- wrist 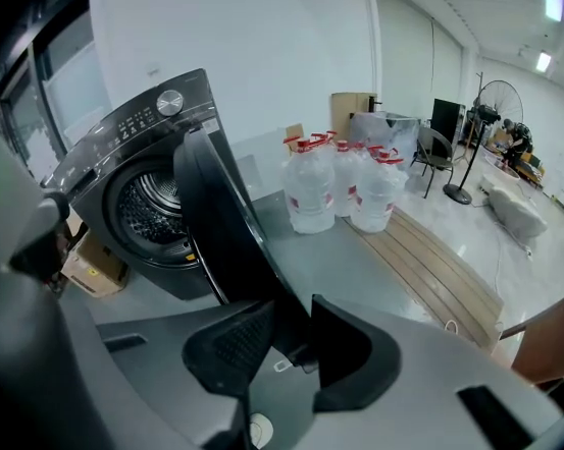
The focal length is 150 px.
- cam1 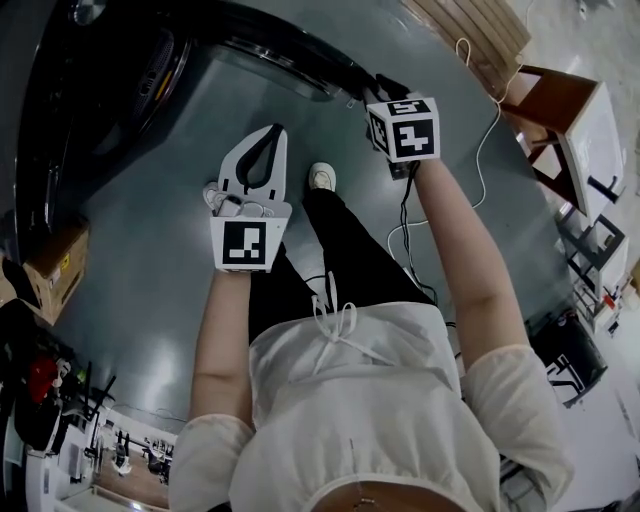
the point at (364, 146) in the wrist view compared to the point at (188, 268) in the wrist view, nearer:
The point at (188, 268) in the wrist view.
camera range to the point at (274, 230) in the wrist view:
1024mm.
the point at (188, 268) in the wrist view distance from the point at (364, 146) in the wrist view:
1470mm.
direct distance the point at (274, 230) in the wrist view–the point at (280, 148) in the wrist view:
656mm.
